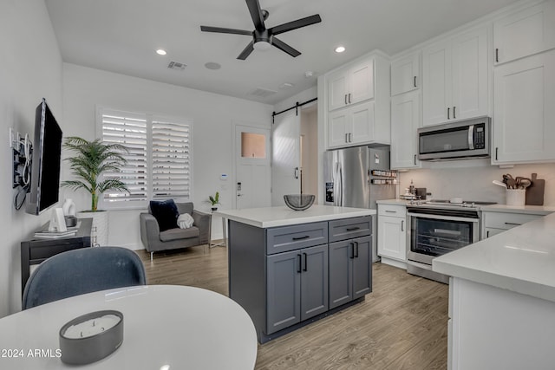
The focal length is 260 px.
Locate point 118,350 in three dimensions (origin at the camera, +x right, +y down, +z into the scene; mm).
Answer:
(-371, 386, 612)

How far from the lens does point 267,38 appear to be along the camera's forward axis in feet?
8.73

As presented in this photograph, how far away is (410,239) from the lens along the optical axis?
336 centimetres

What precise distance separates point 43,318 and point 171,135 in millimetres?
4453

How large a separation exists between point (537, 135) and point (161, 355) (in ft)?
11.8

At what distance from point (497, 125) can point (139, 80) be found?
17.1ft

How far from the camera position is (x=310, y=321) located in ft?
7.17

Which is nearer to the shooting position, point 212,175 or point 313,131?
point 212,175

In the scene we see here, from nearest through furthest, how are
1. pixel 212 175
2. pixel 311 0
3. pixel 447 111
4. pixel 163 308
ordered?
pixel 163 308 < pixel 311 0 < pixel 447 111 < pixel 212 175

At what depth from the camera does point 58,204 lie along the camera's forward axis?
12.0ft

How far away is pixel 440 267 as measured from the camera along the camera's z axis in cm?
84

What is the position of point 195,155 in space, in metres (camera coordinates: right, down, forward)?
(-1.60, -0.57, 5.12)

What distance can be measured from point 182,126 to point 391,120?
365cm

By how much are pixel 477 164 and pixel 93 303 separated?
12.9ft

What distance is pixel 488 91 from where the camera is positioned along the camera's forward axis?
2912 millimetres

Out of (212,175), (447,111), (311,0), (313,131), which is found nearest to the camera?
(311,0)

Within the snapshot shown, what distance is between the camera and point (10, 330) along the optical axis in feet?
2.33

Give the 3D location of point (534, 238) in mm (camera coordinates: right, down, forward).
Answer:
(1107, 231, 1131)

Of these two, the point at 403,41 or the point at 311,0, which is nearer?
the point at 311,0

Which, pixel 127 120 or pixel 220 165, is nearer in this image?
pixel 127 120

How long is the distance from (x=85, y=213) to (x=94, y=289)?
2969 mm

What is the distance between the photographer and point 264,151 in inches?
237

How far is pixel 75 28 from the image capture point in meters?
3.09
